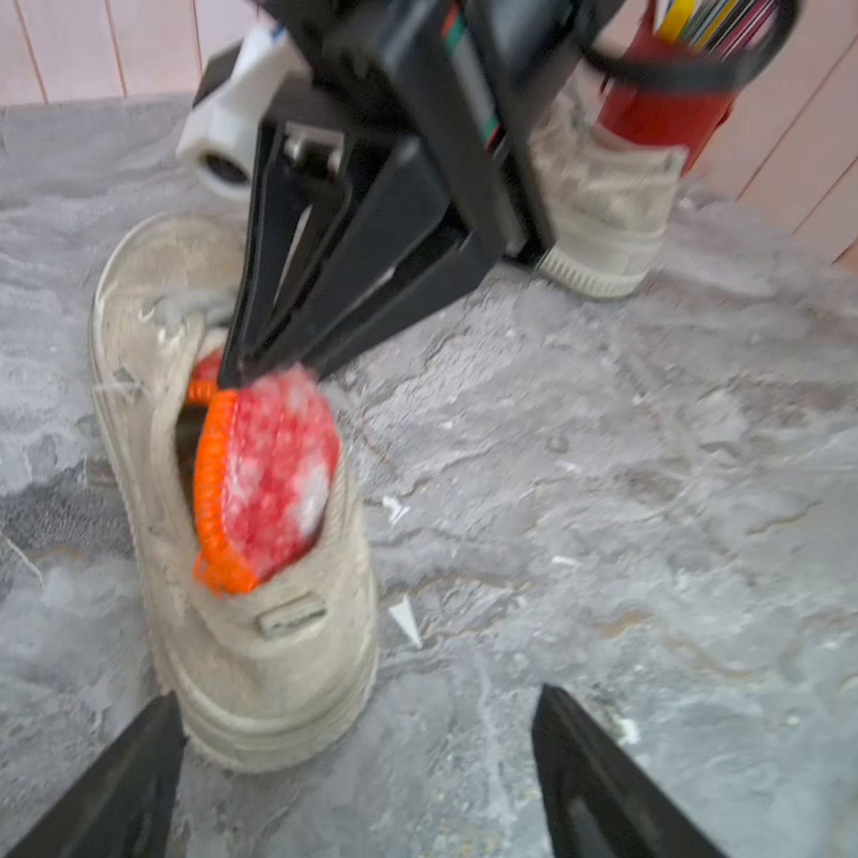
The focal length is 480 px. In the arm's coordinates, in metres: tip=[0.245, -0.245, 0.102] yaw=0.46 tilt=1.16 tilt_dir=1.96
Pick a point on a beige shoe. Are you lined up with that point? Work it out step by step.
Beige shoe: pixel (173, 269)
Spot straight below the gripper: (321, 771)
Gap right in the picture ≈ -0.085 m
Gap up in the picture ≈ 0.189 m
Picture right, in the arm's axes = (cos(yaw), sin(yaw)) = (cos(0.46), sin(0.46)) = (0.896, 0.444)
Picture up, in the arm's axes = (-sin(yaw), cos(yaw)) = (-0.444, 0.896)
Move = gap right × picture right + gap up × picture up = -0.085 × (0.896, 0.444) + 0.189 × (-0.444, 0.896) = (-0.160, 0.132) m
Target = tip + move = (0.245, -0.245) + (-0.160, 0.132) = (0.085, -0.113) m
Length of the move = √((-0.160)² + 0.132²) = 0.207 m
Lined up (within 0.02 m)? 0.207 ≥ 0.02, so no
